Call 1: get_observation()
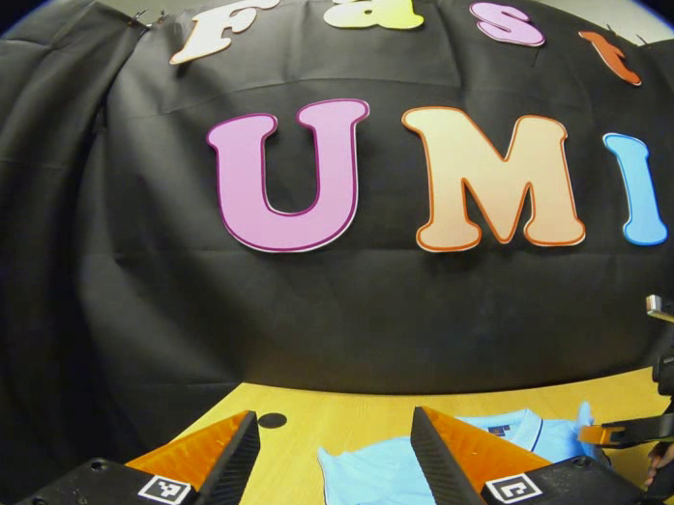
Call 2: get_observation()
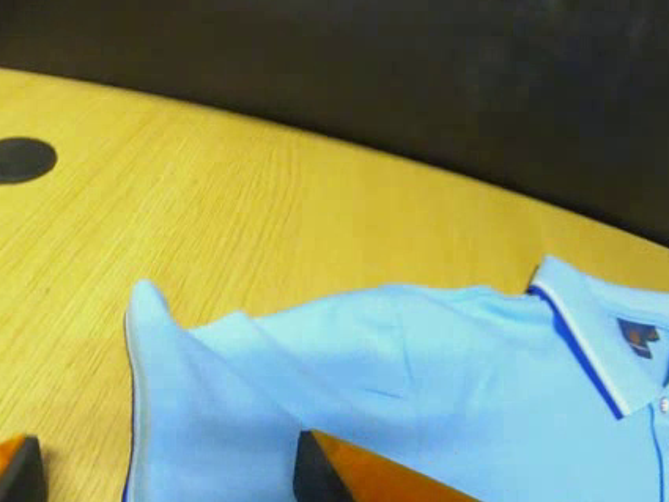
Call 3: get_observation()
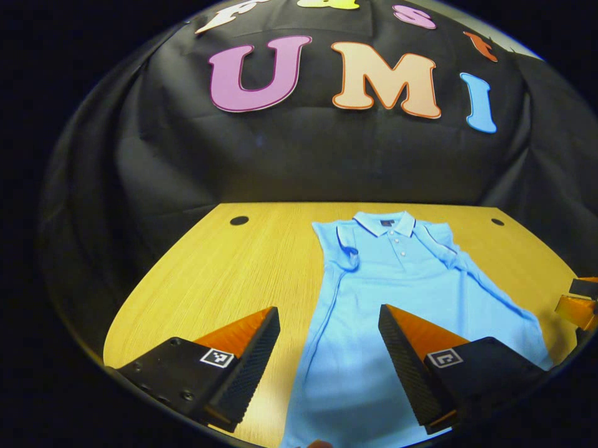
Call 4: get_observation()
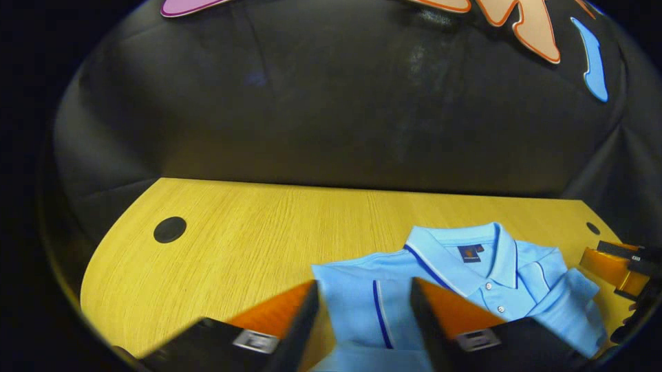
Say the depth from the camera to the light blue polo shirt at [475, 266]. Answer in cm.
19.6
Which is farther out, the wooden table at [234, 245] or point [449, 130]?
point [449, 130]
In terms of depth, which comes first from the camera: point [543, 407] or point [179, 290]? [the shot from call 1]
point [543, 407]
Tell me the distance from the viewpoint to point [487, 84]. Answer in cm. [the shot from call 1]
48.8
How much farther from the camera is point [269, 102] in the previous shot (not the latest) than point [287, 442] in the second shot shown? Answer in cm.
28.2
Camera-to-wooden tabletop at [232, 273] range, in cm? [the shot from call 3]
32.6
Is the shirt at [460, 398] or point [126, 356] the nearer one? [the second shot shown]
point [126, 356]
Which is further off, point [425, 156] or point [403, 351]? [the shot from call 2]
point [425, 156]
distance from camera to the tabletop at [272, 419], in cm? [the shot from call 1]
44.9
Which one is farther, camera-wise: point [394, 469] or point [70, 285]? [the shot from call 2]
point [70, 285]
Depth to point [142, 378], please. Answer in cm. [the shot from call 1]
55.8
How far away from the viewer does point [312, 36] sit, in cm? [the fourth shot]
18.8
